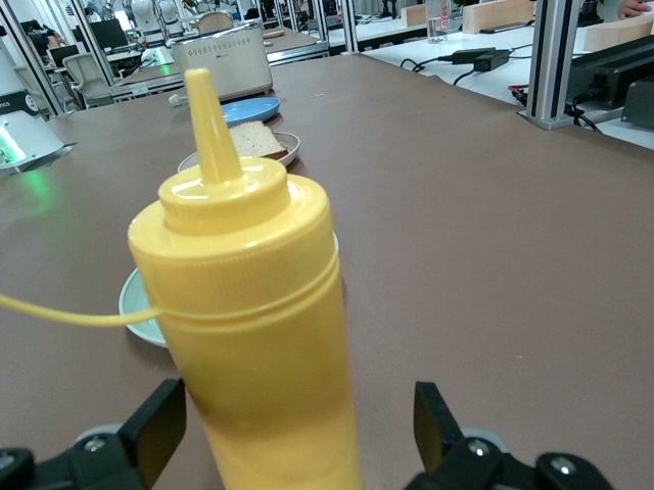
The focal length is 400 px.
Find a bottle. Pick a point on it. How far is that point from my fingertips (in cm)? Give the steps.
Where the fingertips would meet: pixel (303, 390), depth ≈ 16.4 cm
Bottle: pixel (232, 249), depth ≈ 9.9 cm
Forward = object depth − fingertip depth = 9.9 − 16.4 = -6.5 cm
Right of the fingertips ≈ -1.3 cm
Down from the fingertips ≈ -5.9 cm
Straight-line distance = √(forward² + right² + down²) = √((-6.5)² + (-1.3)² + (-5.9)²) = 8.9 cm
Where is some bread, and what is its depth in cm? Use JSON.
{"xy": [252, 138], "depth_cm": 67.2}
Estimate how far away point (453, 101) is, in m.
0.773
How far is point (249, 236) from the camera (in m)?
0.102
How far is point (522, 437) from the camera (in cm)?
21.1
